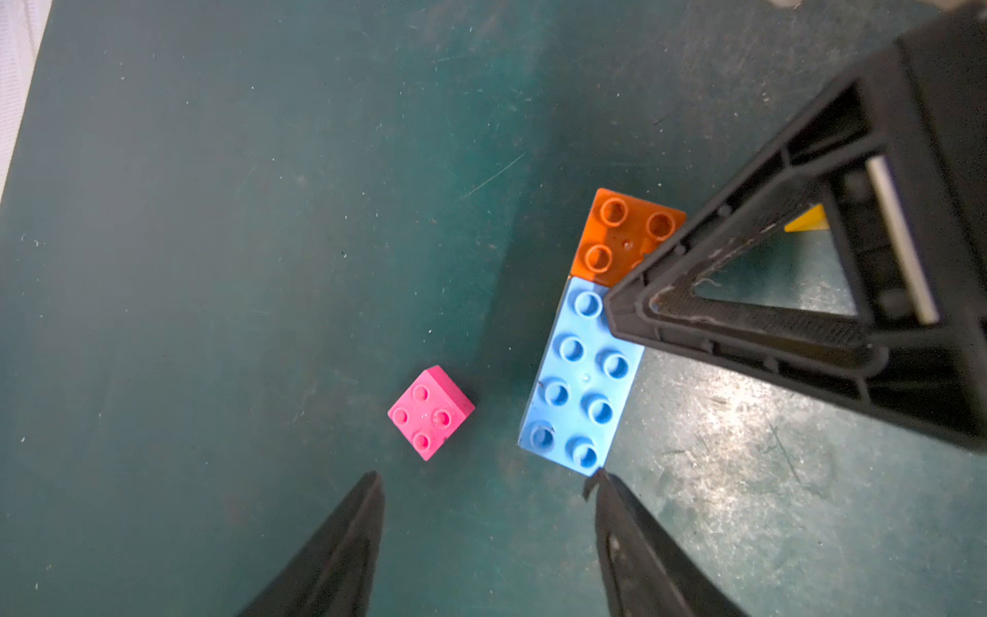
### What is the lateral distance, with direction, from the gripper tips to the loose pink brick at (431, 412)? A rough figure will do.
1 in to the left

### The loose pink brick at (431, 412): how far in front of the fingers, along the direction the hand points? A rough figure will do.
approximately 3 in

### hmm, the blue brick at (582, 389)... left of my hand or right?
right

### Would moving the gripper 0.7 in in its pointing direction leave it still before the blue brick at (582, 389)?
yes

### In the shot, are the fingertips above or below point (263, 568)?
above

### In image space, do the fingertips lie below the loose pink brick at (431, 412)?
yes

